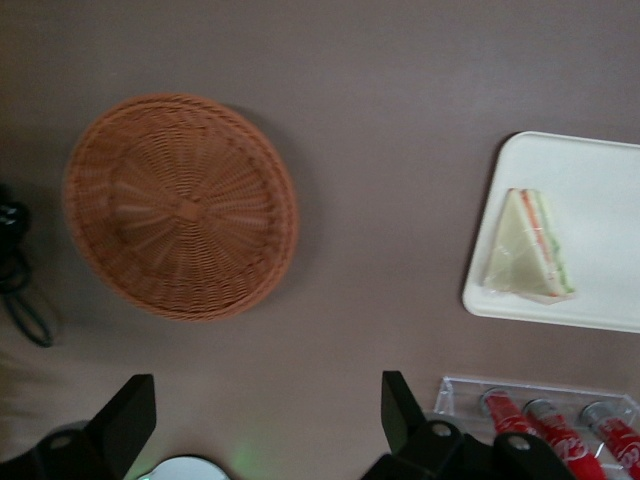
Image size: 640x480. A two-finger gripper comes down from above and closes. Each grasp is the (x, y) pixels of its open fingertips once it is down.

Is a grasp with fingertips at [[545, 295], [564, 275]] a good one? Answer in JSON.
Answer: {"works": true}

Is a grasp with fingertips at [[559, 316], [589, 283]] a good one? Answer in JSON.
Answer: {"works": false, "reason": "misses"}

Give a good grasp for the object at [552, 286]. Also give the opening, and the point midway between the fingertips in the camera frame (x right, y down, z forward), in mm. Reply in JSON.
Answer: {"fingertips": [[543, 298], [569, 274]], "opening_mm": 47, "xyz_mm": [330, 58, 544]}

